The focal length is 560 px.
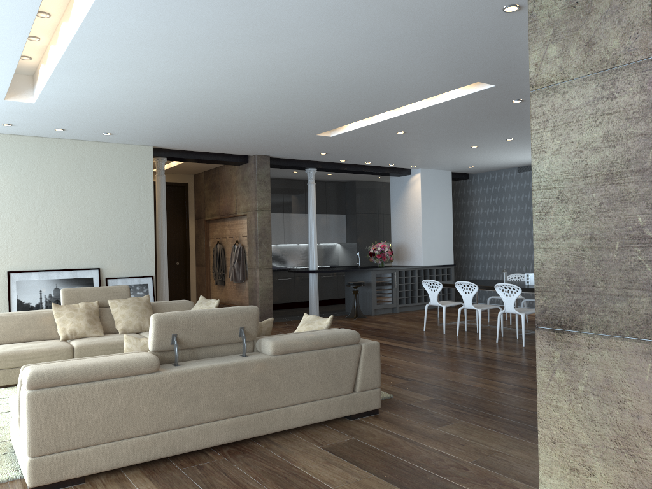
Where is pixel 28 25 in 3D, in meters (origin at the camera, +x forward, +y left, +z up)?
(4.05, 2.13, 1.57)

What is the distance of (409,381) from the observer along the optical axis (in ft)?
18.6

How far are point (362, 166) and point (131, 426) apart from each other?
8612 mm

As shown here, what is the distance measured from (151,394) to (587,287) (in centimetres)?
262

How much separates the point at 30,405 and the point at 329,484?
1746mm

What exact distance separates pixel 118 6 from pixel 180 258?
869cm

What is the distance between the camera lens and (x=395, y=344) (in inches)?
309

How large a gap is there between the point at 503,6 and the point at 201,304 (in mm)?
4884

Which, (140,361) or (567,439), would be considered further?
(140,361)

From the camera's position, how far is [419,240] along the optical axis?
12.0 m

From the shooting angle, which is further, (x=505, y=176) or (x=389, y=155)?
(x=505, y=176)

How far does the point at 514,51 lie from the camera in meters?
4.81

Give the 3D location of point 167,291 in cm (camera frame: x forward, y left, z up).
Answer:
(926, 260, -78)

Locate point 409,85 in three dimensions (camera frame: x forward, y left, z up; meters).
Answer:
(5.74, -0.85, 1.62)

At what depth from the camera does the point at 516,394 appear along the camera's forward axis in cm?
509

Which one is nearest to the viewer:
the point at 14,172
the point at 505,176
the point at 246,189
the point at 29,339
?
the point at 29,339

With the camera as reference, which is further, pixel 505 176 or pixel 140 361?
pixel 505 176

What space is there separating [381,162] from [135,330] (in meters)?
5.95

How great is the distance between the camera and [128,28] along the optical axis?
4.14m

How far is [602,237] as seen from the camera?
216 cm

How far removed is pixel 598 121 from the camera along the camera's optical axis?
216 cm

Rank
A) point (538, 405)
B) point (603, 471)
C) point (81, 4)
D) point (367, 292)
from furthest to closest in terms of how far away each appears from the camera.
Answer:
1. point (367, 292)
2. point (81, 4)
3. point (538, 405)
4. point (603, 471)

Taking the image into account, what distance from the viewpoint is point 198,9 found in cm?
383
